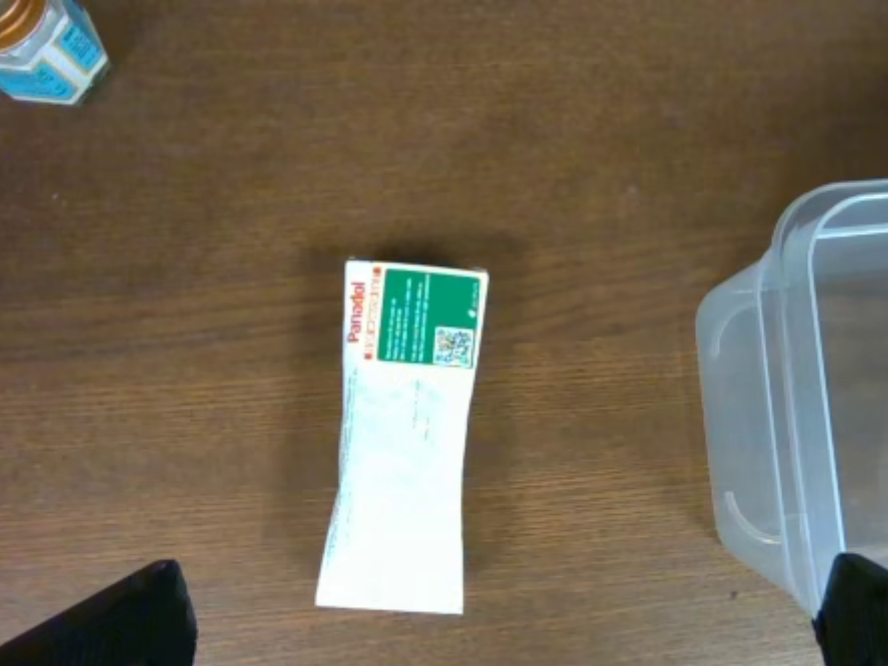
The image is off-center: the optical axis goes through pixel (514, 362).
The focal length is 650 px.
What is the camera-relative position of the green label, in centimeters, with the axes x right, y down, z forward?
(-3.1, -2.2, 23.2)

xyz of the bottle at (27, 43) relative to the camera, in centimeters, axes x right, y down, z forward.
(-16.5, -10.8, 21.7)

